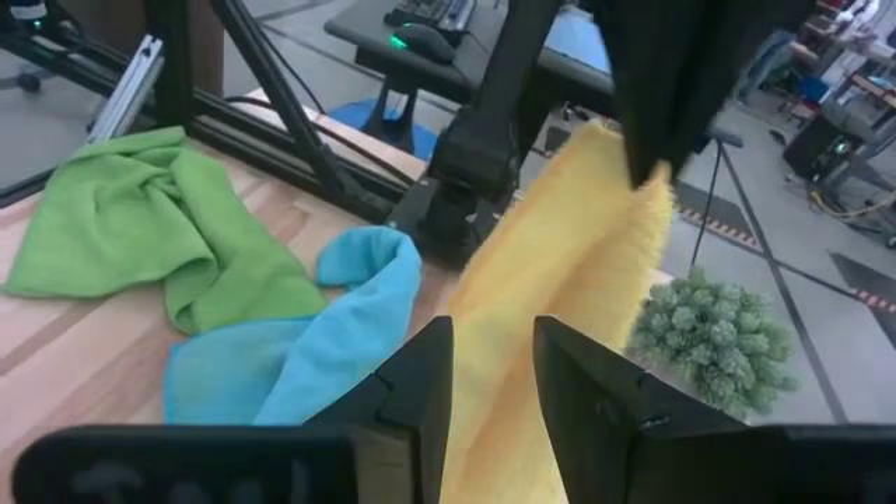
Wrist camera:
farther from the fingertips — the lime green towel near [142, 221] or the yellow towel near [564, 263]? The lime green towel
Looking at the picture, is the yellow towel near [564, 263] down or up from the blue towel near [256, 373]? Just say which. Up
Does the gripper undershoot the blue towel near [256, 373] with its fingertips when it advances 40 cm in its pointing direction? Nope
From the camera's perspective, does the hand sit right or left of the blue towel near [256, 373]? Right
